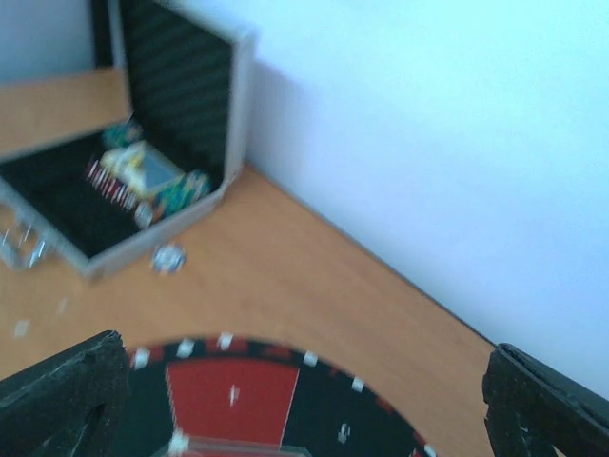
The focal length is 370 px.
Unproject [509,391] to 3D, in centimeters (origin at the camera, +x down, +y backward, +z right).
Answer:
(3.8, -8.4, 4.7)

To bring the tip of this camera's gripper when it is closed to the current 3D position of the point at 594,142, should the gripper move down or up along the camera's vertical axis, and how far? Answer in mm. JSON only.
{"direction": "up", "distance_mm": 112}

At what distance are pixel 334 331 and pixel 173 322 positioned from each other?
7.24 inches

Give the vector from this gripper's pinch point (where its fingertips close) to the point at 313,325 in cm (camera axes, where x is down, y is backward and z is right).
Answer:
(8.5, -34.8, 1.0)

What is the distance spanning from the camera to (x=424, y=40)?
39.6 cm

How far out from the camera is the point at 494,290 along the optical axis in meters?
0.481

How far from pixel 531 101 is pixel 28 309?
21.12 inches

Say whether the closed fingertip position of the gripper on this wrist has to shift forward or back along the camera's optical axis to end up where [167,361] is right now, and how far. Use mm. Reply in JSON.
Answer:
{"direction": "forward", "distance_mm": 269}

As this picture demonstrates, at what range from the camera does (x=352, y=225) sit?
1.898ft

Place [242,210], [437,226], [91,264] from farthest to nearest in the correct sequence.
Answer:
[242,210] > [437,226] > [91,264]

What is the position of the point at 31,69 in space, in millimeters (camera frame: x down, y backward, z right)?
(-289, -675, -499)

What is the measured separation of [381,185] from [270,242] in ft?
0.563

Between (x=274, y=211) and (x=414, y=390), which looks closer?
(x=414, y=390)

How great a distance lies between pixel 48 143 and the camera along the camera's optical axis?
482mm

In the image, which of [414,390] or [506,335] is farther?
[506,335]

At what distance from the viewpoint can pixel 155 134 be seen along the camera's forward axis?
1.795ft

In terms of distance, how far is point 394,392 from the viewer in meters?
0.412

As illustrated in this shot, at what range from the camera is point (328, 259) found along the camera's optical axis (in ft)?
1.730

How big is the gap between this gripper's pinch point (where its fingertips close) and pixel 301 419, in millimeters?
308

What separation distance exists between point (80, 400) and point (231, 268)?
39.3 cm

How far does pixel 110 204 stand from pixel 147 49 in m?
0.206

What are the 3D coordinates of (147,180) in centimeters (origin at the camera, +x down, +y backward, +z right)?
(-6.2, -49.4, -20.8)

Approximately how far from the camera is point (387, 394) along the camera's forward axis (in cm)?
40.8

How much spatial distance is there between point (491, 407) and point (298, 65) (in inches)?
19.46

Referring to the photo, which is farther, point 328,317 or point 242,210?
point 242,210

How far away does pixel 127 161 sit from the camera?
0.506 metres

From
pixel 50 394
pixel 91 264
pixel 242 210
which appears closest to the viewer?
pixel 50 394
